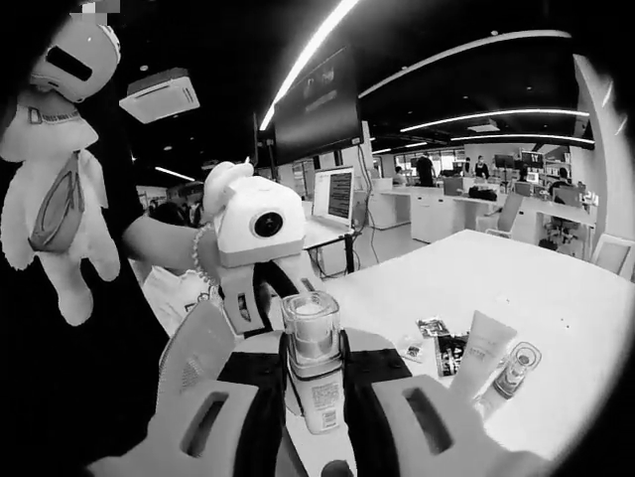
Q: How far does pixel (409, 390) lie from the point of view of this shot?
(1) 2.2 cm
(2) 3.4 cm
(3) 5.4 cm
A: (3) 5.4 cm
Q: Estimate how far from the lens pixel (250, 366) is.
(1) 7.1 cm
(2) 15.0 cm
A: (1) 7.1 cm
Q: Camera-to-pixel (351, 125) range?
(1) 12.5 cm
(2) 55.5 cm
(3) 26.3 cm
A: (2) 55.5 cm
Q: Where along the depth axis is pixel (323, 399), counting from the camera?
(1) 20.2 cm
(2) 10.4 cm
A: (2) 10.4 cm
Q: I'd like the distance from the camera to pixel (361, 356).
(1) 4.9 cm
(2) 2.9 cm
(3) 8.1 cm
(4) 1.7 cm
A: (3) 8.1 cm
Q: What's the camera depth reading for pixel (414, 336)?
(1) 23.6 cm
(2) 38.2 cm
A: (2) 38.2 cm
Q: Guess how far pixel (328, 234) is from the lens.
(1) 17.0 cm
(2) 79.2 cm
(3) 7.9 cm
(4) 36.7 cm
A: (2) 79.2 cm
